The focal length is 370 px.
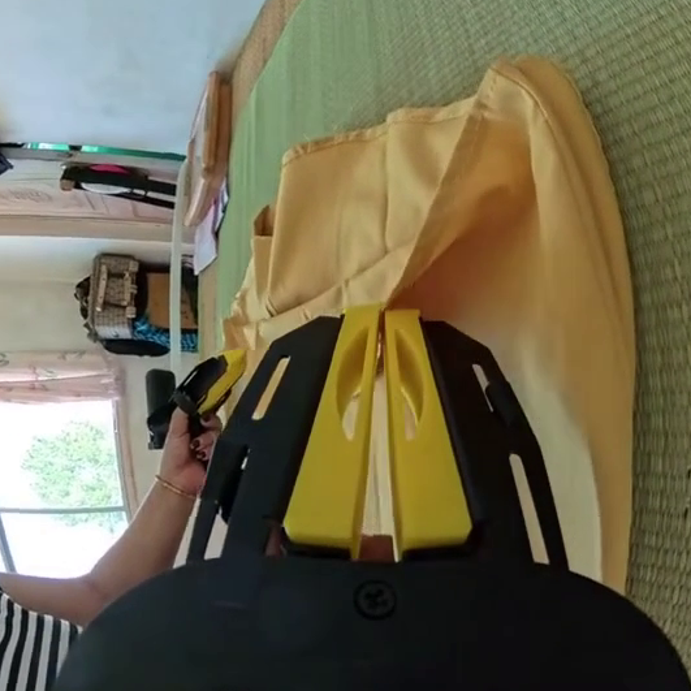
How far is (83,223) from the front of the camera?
170.7 centimetres

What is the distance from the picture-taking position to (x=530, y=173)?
0.119 meters

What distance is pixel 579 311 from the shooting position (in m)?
0.106

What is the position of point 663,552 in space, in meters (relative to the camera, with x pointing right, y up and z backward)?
(0.115, -0.080, -0.091)

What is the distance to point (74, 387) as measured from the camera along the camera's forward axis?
2.371 m

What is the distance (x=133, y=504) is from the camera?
8.565ft

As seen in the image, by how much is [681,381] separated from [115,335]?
2668 mm

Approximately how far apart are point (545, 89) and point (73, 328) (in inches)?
122.08

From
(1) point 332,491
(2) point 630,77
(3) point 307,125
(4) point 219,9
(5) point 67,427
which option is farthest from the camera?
(5) point 67,427

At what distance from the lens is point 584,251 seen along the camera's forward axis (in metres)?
0.101

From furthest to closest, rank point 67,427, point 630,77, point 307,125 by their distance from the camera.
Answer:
point 67,427, point 307,125, point 630,77

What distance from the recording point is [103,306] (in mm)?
1985

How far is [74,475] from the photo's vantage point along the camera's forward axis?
8.233 feet

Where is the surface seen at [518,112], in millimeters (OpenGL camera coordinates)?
(61, 83, -105)

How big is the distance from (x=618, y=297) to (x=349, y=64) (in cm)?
33.6

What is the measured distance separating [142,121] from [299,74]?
0.896 meters

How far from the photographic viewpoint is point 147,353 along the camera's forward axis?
252.4 cm

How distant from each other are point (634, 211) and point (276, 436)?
0.144m

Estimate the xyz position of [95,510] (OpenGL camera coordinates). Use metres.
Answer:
(-2.133, -1.413, -2.586)

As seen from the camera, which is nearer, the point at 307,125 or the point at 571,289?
the point at 571,289

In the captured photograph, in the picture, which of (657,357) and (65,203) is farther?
(65,203)

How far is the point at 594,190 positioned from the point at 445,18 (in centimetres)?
18.8

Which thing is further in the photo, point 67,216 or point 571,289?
point 67,216
